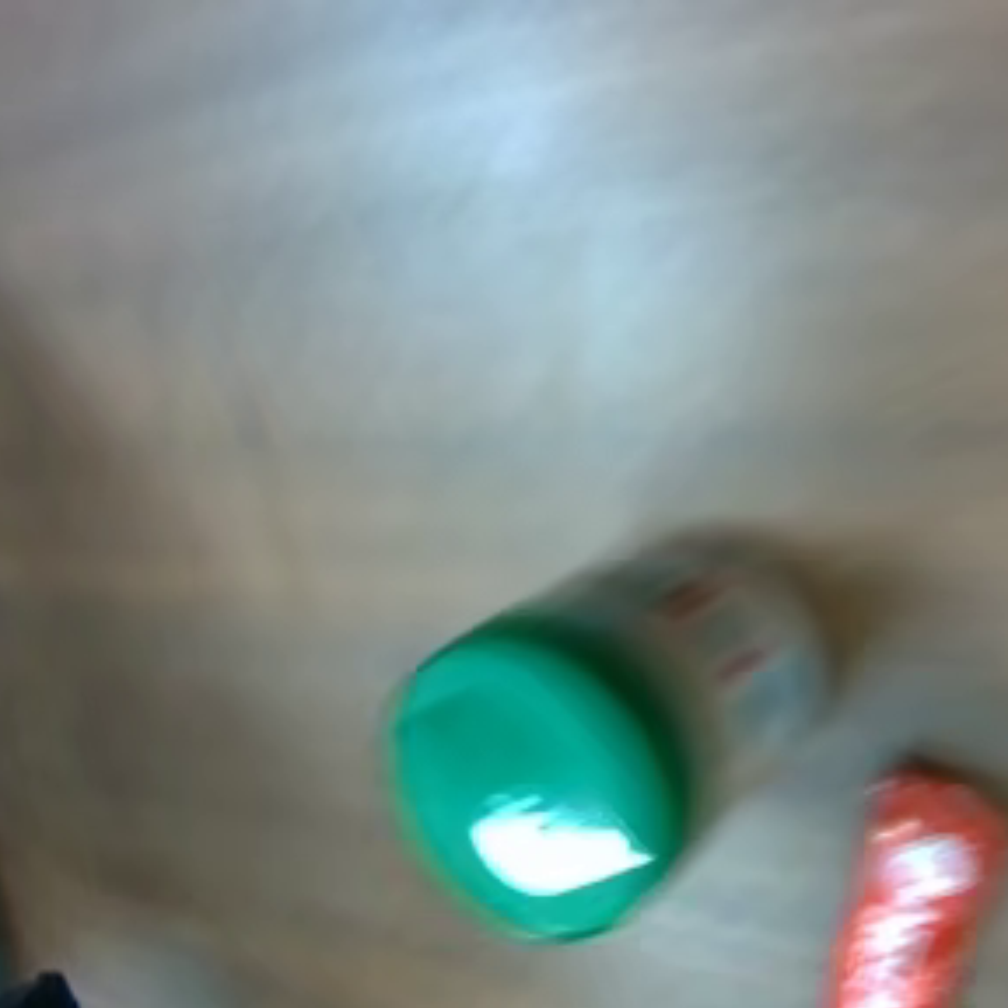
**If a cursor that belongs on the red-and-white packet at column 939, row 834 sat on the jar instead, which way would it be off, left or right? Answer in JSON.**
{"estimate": "left"}

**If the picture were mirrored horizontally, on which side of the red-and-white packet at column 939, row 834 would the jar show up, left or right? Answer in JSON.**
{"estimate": "right"}

